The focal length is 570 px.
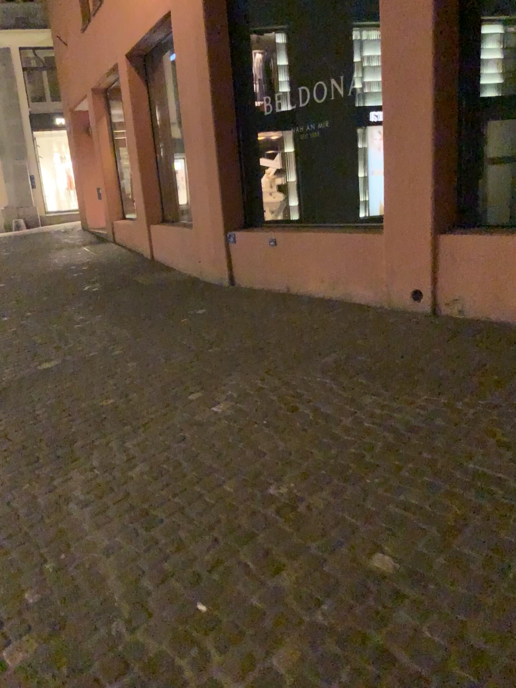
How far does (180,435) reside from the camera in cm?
306

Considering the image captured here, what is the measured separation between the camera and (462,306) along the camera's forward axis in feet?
14.7

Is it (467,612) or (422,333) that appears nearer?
(467,612)

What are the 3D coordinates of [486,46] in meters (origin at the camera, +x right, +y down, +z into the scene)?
(1.67, -2.12, 4.18)

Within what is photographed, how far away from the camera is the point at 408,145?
4582 millimetres

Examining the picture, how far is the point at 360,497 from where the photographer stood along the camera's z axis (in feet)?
7.50

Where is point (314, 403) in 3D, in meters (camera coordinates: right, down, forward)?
(0.32, 0.37, 3.21)

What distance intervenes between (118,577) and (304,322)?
3058 millimetres

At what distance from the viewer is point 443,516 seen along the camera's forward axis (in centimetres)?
210

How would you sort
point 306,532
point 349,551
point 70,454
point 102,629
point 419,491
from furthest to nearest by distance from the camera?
point 70,454 → point 419,491 → point 306,532 → point 349,551 → point 102,629

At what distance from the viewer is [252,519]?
225cm

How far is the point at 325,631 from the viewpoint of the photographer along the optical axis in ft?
5.44

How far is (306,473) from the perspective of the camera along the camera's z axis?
2.51 m

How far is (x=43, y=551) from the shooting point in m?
2.24

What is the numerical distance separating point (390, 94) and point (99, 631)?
427 centimetres

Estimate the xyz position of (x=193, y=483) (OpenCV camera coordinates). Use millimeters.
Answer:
(-282, 657, 2557)

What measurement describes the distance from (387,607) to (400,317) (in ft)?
10.3

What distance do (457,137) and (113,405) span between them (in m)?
3.30

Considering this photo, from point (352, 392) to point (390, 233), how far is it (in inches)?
82.2

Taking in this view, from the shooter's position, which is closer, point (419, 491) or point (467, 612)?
point (467, 612)

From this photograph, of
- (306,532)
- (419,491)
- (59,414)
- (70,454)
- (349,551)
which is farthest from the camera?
(59,414)

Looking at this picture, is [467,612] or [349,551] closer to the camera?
[467,612]

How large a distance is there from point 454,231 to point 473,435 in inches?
92.7
